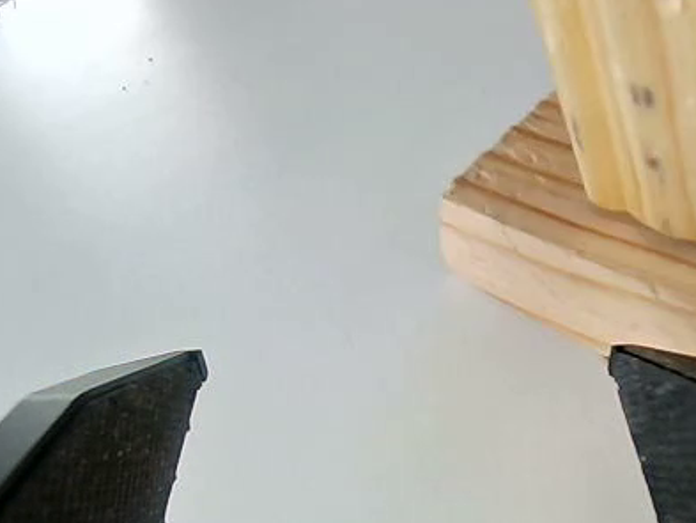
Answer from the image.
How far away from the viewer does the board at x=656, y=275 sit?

Somewhere near 11.1 cm.

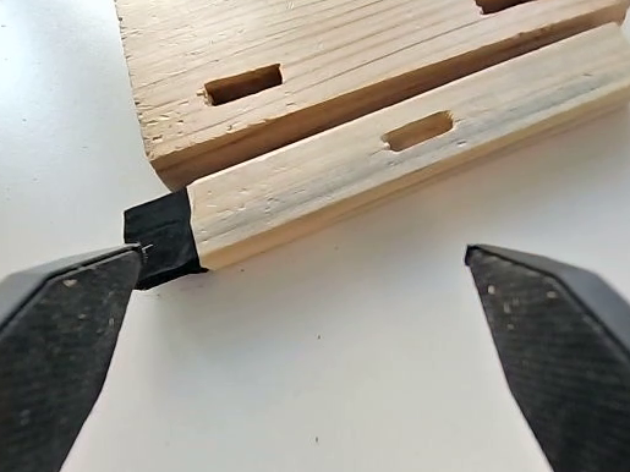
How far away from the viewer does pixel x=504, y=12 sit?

Somewhere near 16.7 cm.

